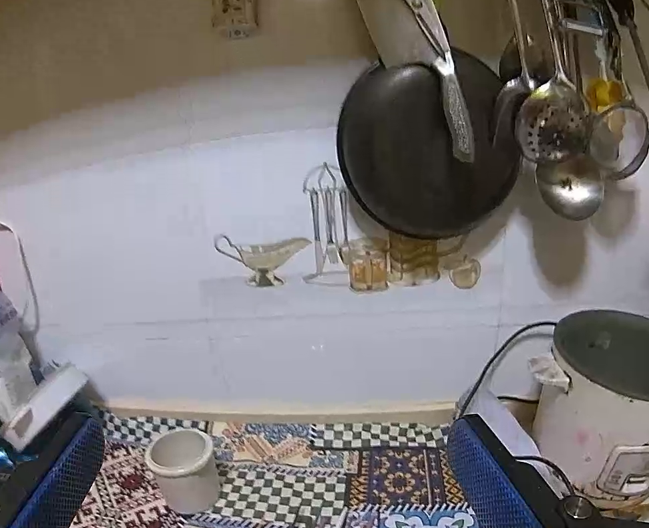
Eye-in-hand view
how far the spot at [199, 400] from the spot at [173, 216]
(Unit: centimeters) 30.9 cm.
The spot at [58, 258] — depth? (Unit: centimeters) 58.0 cm.
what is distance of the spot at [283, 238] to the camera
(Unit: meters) 0.558 m.
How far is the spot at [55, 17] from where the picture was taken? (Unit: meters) 0.461 m.
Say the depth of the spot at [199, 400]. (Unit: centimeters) 64.2 cm.
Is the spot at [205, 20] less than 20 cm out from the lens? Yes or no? No.
